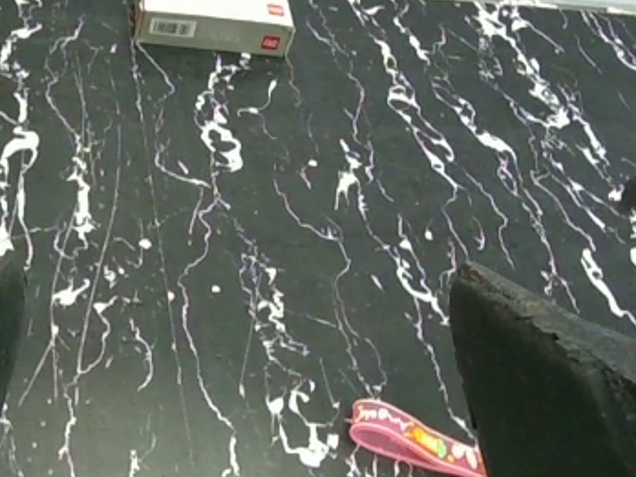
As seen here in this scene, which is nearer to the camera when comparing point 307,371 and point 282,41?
point 307,371

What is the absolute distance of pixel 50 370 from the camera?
0.35 metres

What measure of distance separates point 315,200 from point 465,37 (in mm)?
259

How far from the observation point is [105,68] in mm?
478

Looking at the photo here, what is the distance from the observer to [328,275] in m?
0.44

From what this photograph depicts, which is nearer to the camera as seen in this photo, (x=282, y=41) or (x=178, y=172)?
(x=178, y=172)

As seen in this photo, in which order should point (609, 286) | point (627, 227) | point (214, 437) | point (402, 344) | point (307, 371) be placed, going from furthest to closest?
1. point (627, 227)
2. point (609, 286)
3. point (402, 344)
4. point (307, 371)
5. point (214, 437)

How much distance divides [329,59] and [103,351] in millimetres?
303

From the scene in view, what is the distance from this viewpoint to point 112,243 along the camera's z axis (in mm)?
403

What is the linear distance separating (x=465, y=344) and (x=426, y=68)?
489mm

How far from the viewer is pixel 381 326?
1.423 ft

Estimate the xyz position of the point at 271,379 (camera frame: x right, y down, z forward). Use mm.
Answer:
(-26, 75, 390)

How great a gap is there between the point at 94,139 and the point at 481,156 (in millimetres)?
285

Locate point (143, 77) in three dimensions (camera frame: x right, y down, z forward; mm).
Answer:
(-121, -112, 484)

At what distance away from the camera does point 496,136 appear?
0.57 metres

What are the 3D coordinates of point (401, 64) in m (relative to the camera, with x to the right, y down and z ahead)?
(0.067, -0.141, 0.584)

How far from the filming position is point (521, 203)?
53.4 cm

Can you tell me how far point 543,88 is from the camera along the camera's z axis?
628 millimetres

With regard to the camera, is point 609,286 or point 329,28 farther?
point 329,28

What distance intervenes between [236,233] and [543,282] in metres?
0.21

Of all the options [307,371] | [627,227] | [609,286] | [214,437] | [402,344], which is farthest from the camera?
[627,227]

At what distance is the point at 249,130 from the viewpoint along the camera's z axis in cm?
48.9

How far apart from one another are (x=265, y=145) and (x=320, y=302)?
0.397ft
